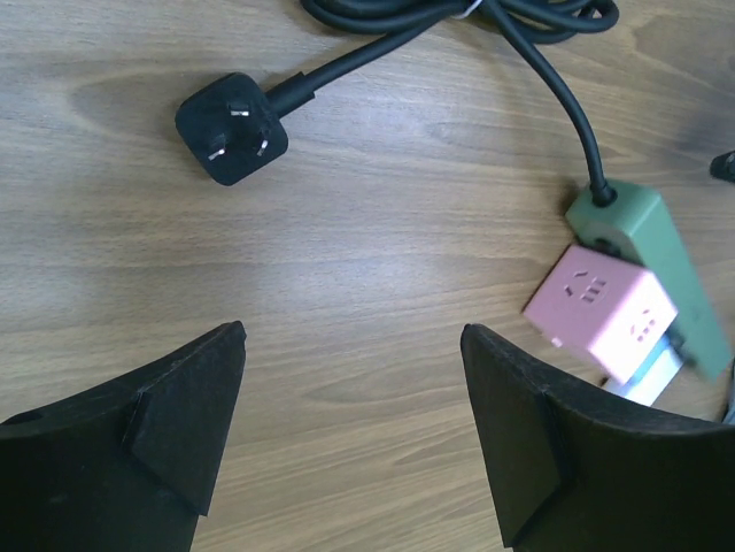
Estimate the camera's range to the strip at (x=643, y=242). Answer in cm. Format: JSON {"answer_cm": 26}
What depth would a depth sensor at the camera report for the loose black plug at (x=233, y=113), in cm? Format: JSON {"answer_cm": 16}
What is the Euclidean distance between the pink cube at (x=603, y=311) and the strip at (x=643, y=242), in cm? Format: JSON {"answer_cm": 5}
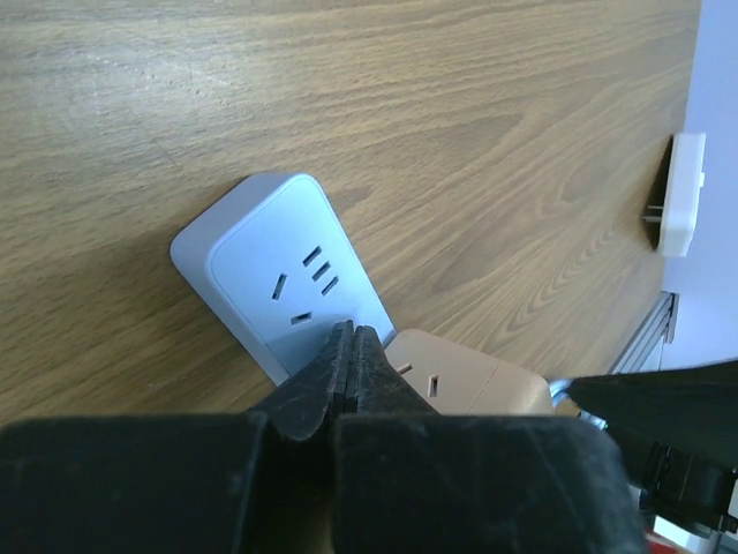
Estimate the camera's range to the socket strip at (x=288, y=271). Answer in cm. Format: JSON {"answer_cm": 13}
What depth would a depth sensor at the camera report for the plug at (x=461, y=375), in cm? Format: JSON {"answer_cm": 14}
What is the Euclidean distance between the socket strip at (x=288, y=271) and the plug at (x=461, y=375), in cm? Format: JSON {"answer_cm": 6}
